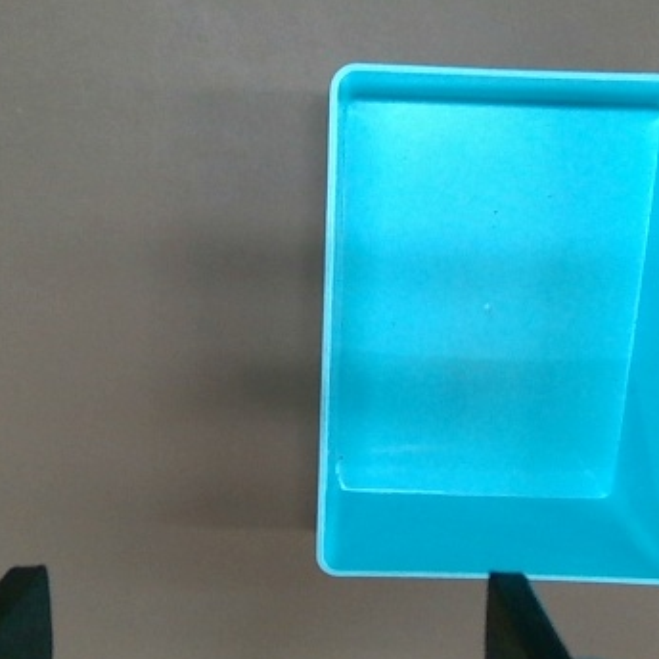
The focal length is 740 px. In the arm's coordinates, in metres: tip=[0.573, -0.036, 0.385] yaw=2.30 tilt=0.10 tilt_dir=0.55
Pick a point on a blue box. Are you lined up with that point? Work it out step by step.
Blue box: pixel (535, 227)
Going straight down, the gripper lands at: (313, 291)
Error right in the image ≈ 0.157 m
Error up in the image ≈ 0.046 m
Image right, in the arm's axes = (cos(yaw), sin(yaw)) = (cos(2.30), sin(2.30)) = (-0.666, 0.746)
Image up, in the arm's axes = (-sin(yaw), cos(yaw)) = (-0.746, -0.666)
Move = error right · image right + error up · image up = 0.157 · (-0.666, 0.746) + 0.046 · (-0.746, -0.666) = (-0.139, 0.086) m
Target = tip + move = (0.573, -0.036) + (-0.139, 0.086) = (0.434, 0.050) m
Distance to move = √((-0.139)² + 0.086²) = 0.163 m
Lined up (within 0.02 m)? 0.163 ≥ 0.02, so no
